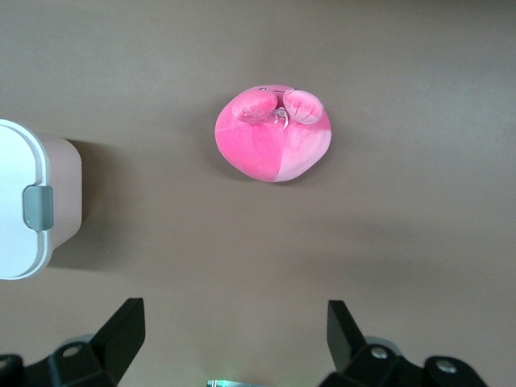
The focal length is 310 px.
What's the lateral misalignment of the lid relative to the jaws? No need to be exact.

Left: 32 centimeters

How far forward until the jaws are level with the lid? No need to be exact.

28 centimeters

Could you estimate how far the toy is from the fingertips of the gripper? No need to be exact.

30 centimeters

